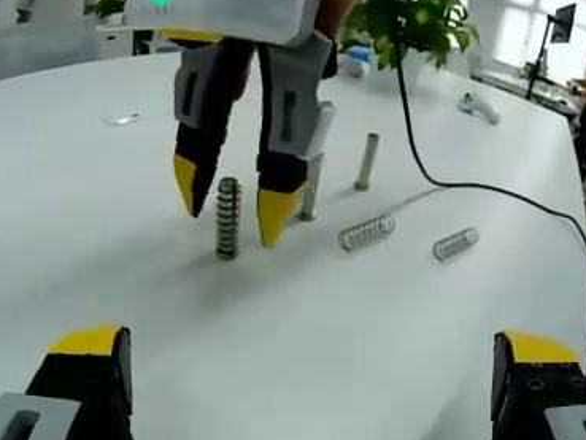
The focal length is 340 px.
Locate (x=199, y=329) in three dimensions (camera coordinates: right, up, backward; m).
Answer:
(-0.053, -0.063, -0.178)

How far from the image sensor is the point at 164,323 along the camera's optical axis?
0.178 meters

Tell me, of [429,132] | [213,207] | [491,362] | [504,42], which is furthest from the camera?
[504,42]

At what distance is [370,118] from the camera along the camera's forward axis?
56.7cm

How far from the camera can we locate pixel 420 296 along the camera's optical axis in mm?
218

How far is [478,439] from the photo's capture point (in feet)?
0.417

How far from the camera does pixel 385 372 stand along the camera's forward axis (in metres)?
0.166

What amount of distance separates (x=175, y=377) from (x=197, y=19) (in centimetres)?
16.1

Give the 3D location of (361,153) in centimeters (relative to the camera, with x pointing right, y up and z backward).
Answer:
(8.8, 8.6, -42.2)

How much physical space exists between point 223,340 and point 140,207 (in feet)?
0.485

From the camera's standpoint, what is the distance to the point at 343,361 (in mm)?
171

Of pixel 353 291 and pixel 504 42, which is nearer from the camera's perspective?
pixel 353 291

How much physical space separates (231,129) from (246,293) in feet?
0.941

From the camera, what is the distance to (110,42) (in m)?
2.247

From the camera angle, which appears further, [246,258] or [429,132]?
[429,132]

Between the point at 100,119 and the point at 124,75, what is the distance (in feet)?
1.094

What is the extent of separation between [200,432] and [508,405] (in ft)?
0.415

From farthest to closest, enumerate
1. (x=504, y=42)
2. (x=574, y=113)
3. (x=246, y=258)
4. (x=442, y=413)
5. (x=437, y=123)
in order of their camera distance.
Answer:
(x=504, y=42) → (x=574, y=113) → (x=437, y=123) → (x=246, y=258) → (x=442, y=413)

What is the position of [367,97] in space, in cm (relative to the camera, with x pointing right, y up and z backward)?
(16.8, 27.5, -70.7)

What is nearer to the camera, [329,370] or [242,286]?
[329,370]

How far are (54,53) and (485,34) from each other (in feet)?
18.337

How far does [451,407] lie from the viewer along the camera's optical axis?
0.477 ft

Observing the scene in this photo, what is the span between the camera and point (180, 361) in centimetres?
15.9
